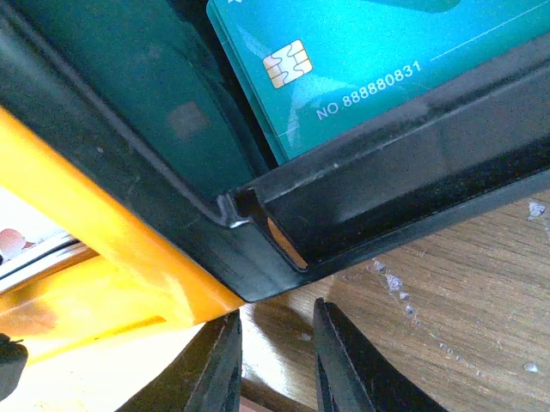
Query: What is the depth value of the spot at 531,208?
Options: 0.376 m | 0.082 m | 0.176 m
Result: 0.082 m
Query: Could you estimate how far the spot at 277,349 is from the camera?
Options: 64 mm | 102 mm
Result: 102 mm
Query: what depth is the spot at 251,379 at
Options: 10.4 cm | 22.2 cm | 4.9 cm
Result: 10.4 cm
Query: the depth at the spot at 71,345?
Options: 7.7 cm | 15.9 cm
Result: 7.7 cm
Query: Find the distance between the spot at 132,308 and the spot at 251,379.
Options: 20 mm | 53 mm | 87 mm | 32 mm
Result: 53 mm
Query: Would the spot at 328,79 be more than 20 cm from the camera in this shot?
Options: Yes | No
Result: No
